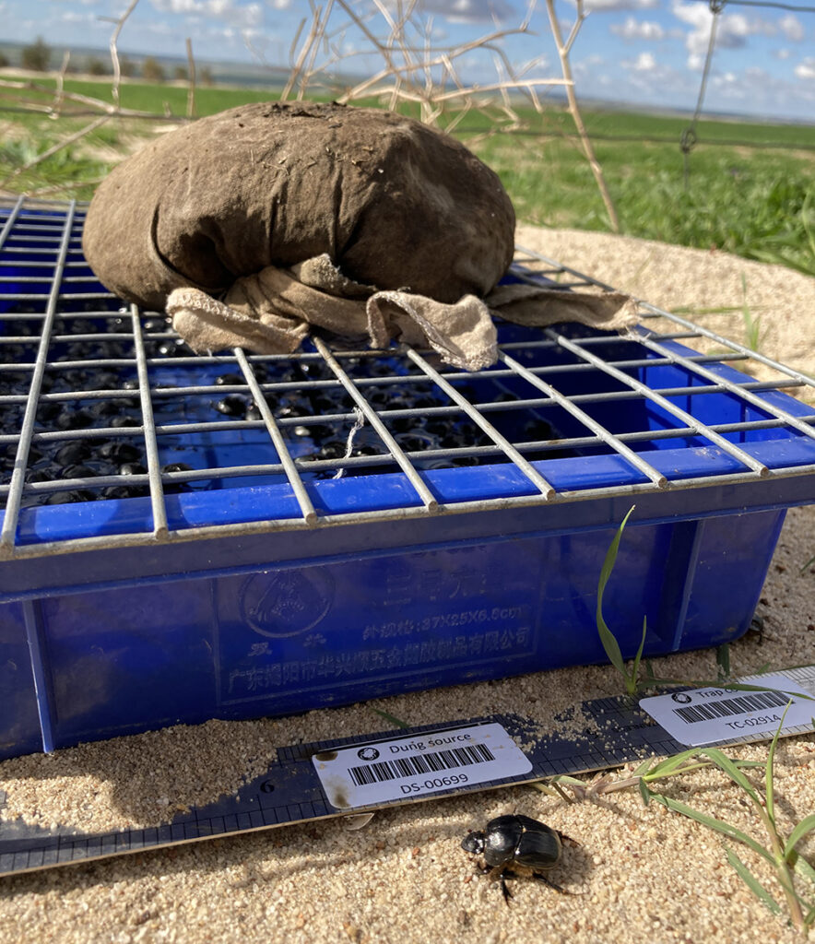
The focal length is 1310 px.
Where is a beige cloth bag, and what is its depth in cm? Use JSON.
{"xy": [320, 235], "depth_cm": 56.3}
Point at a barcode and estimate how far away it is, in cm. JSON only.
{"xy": [420, 764], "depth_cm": 40.9}
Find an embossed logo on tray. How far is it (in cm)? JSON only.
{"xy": [286, 601], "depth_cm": 41.0}
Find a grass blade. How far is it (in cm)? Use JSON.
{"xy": [600, 588], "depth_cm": 42.4}
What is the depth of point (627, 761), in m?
0.417
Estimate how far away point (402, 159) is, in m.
0.572
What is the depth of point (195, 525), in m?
0.367
